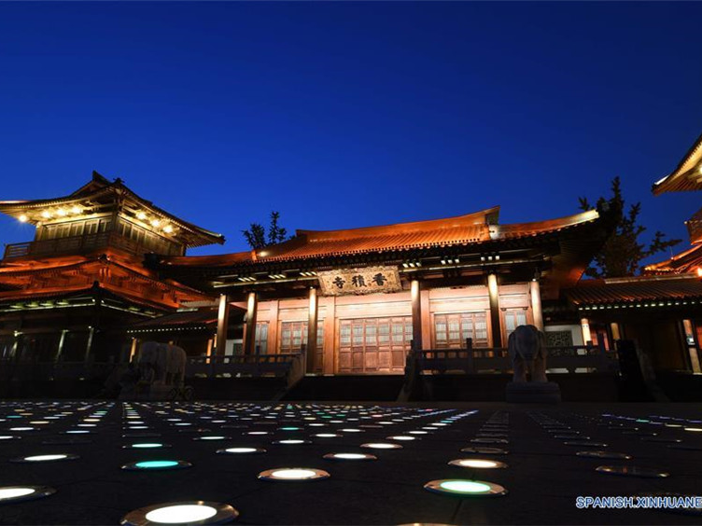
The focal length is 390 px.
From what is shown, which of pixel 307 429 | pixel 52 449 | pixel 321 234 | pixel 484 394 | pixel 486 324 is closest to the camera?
pixel 52 449

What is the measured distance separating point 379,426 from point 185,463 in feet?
8.55

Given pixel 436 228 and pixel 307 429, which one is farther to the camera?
pixel 436 228

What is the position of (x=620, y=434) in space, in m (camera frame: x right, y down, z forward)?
(2.38, 1.52, 3.38)

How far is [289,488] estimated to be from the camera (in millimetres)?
1393

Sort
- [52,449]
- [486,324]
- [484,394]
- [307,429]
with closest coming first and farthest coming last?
[52,449]
[307,429]
[484,394]
[486,324]

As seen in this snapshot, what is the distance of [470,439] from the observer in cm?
297

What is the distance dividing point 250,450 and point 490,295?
42.2 ft

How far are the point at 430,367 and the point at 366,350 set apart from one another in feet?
15.9

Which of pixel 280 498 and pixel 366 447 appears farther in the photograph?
pixel 366 447

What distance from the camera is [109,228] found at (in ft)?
82.0

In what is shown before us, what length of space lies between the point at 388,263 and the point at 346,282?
2053mm

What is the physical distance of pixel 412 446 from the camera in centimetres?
259

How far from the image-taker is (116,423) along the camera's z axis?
162 inches

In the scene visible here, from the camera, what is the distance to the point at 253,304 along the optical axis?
16.8 m

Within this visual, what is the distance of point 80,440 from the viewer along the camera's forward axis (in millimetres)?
2761

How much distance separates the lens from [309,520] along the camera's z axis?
1.05 metres

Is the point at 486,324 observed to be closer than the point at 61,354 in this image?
Yes

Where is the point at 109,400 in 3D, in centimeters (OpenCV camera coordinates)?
(-752, 431, 1234)

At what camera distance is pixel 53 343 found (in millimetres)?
22618

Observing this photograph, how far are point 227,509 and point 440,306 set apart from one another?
15742mm

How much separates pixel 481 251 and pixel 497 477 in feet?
42.3

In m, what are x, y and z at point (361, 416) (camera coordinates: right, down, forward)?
(0.16, 2.20, 5.58)
